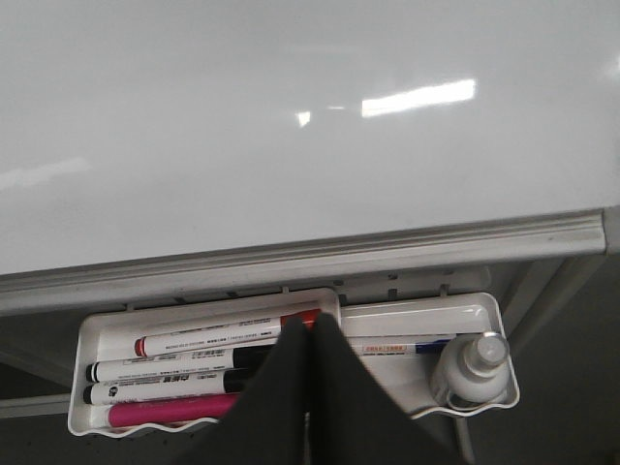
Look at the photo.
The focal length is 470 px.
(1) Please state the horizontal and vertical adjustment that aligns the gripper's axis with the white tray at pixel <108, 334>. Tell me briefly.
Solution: You'd move 157 millimetres to the left and 142 millimetres down.
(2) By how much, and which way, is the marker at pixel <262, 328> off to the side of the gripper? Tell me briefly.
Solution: That's 37 millimetres to the left.
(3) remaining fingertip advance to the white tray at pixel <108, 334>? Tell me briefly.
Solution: 222 millimetres.
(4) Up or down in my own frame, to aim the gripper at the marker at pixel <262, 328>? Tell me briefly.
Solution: Go down.
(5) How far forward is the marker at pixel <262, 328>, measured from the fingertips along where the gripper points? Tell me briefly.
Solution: Estimated 209 millimetres.
